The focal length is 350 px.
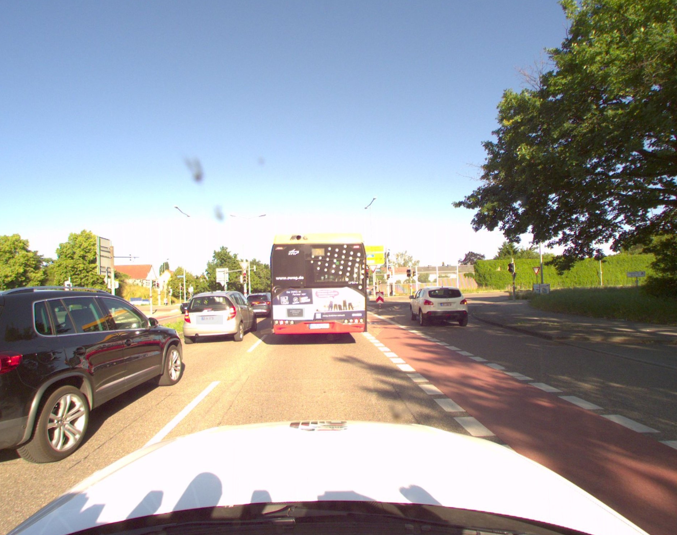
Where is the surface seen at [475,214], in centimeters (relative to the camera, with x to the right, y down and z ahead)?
(556, -212, 1495)

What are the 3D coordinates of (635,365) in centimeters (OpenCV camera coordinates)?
(568, 187, 707)

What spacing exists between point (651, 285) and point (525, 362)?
11.9m

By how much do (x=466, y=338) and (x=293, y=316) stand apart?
17.2ft

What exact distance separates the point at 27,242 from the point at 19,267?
682 centimetres

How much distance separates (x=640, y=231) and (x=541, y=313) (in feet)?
18.3

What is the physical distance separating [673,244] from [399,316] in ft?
41.1

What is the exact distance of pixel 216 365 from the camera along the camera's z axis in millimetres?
7046

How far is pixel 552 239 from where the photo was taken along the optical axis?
1913 cm

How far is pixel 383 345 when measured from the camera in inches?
364

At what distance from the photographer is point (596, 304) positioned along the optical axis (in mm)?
14552

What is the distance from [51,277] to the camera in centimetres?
5791

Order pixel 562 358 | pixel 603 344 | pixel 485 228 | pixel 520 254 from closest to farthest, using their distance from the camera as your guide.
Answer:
pixel 562 358
pixel 603 344
pixel 485 228
pixel 520 254

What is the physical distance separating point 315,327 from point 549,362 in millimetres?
5218

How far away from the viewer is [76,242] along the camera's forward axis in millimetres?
52877

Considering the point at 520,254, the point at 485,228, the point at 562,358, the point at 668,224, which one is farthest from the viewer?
the point at 520,254

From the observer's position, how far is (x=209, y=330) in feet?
33.0

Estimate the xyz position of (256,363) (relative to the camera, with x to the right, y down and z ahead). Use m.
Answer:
(-1.75, 2.02, 7.22)

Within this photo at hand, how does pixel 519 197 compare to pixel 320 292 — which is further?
pixel 519 197

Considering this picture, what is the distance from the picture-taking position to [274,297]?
29.8 feet

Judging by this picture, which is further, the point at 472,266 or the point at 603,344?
the point at 472,266

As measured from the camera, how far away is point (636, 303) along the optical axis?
13196 mm

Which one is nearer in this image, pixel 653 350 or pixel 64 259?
pixel 653 350
